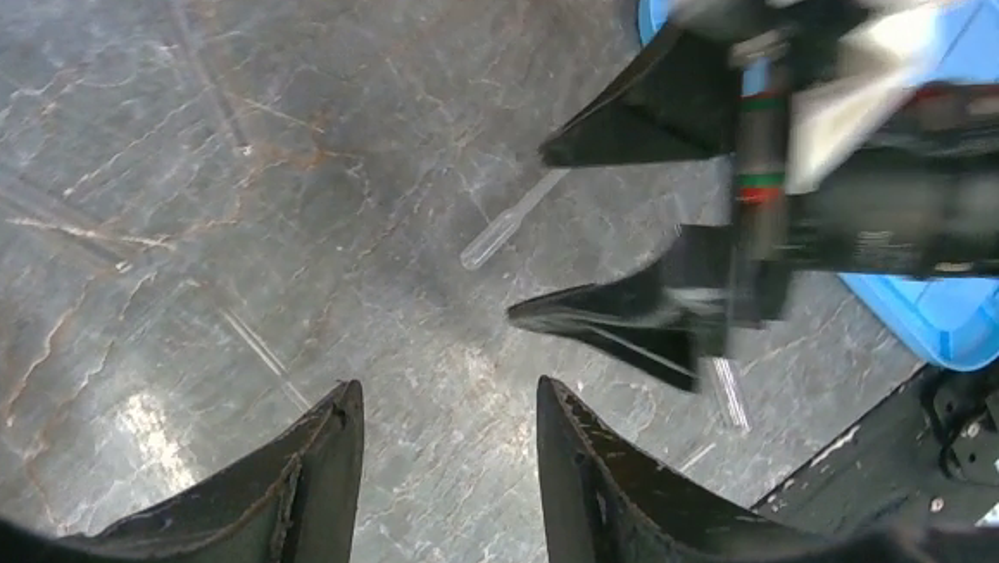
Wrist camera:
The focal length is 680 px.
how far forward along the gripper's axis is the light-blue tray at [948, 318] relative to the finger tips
about 19.7 centimeters
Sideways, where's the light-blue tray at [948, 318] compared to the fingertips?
right by 32.5 centimeters
